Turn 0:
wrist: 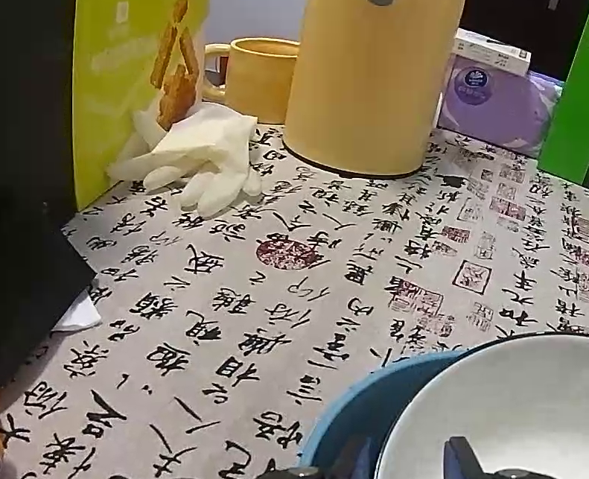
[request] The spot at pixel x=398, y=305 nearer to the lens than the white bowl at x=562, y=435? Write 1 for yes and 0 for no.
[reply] 0
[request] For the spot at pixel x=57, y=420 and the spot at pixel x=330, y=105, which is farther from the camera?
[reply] the spot at pixel x=330, y=105
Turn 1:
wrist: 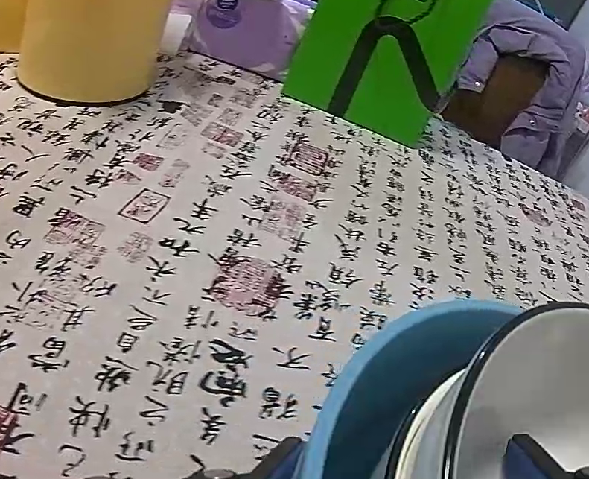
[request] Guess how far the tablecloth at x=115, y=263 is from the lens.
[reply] around 33.6 centimetres
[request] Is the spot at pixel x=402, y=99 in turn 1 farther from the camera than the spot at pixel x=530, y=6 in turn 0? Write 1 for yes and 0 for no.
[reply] 0
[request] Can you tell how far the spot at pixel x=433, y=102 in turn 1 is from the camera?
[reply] around 61.5 centimetres
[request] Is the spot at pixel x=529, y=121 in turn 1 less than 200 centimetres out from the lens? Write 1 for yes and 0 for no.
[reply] 1
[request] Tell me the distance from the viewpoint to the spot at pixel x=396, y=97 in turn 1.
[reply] around 62.1 centimetres
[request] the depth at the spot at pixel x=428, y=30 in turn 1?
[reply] around 57.6 centimetres
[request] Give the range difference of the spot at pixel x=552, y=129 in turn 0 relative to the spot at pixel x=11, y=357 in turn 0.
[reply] around 34.0 centimetres
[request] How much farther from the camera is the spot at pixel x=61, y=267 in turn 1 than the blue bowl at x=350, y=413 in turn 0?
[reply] 15.0 centimetres
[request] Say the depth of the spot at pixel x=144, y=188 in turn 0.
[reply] around 43.9 centimetres
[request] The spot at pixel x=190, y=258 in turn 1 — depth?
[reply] around 36.4 centimetres
